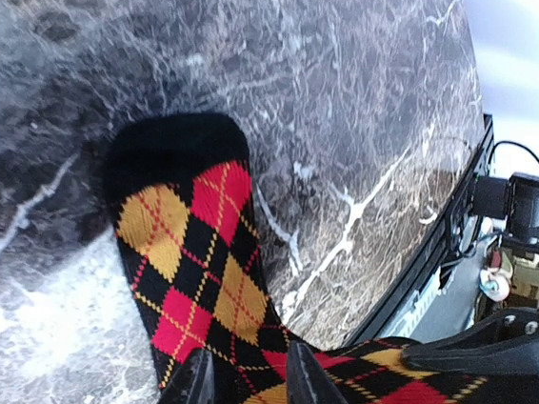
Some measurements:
how much to move the arm left or right and up or down so it lines up with the sock seen at (x=179, y=182)
(in centimeters) left 3.0 centimeters, up 3.2 centimeters
Is the sock seen at (x=179, y=182) still farther away than 2.9 centimeters along the line the tool tip is pointing? (yes/no) yes
